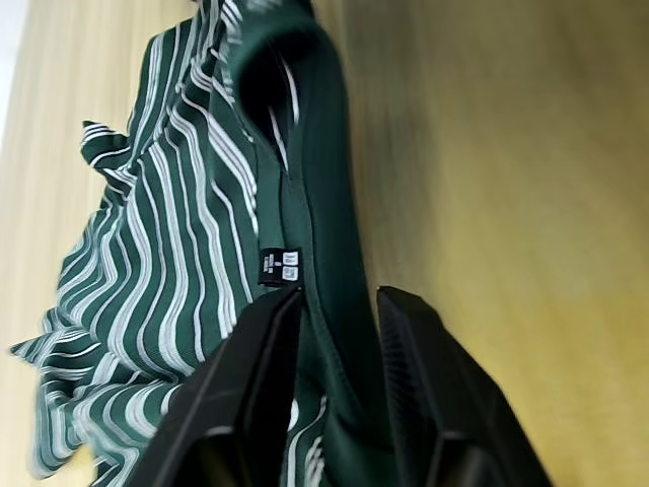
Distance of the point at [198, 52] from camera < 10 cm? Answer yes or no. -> No
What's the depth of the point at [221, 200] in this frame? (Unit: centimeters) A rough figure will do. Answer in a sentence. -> The distance from the camera to the point at [221, 200] is 18 cm.
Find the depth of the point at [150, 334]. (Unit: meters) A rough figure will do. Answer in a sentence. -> From where the picture was taken, the point at [150, 334] is about 0.18 m away.
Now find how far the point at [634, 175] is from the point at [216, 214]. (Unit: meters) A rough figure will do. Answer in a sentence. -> A straight line from the point at [216, 214] to the point at [634, 175] would be 0.18 m long.
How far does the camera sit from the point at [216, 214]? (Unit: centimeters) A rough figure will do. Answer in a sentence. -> Along the camera's viewing axis, the point at [216, 214] is 18 cm out.
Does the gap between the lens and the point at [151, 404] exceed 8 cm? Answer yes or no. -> Yes
